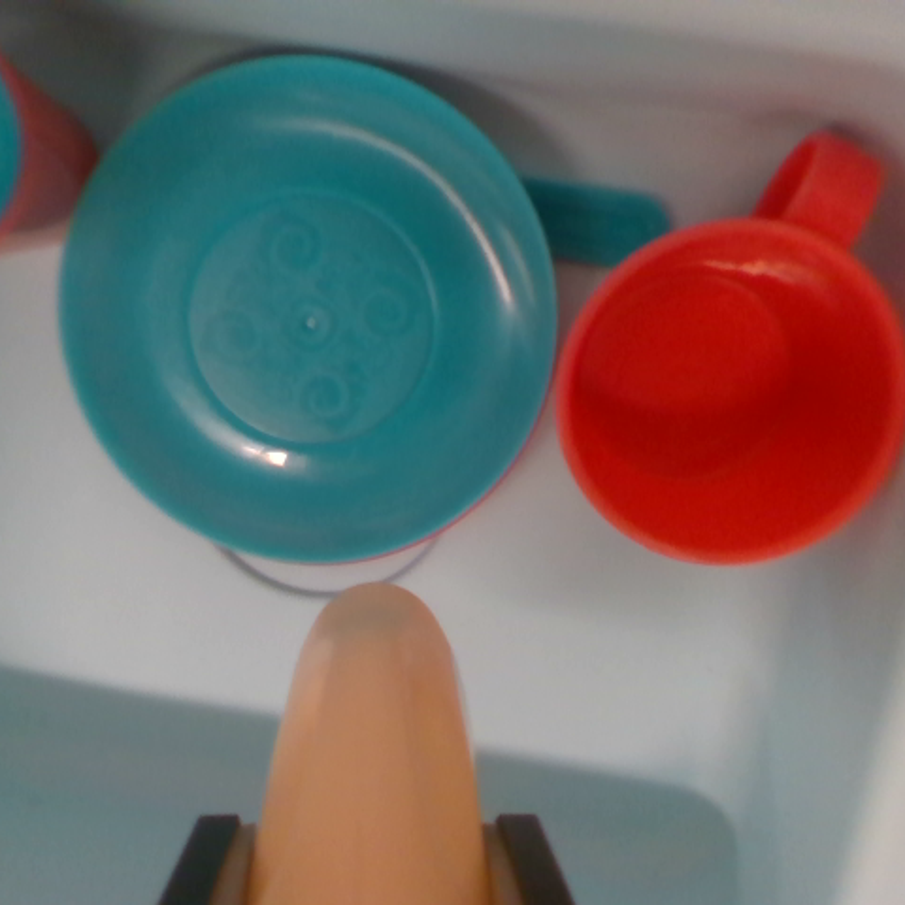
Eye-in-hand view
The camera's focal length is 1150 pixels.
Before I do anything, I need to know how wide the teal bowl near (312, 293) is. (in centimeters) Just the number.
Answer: 13.0
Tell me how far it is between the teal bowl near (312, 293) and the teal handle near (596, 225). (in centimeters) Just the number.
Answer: 7.8
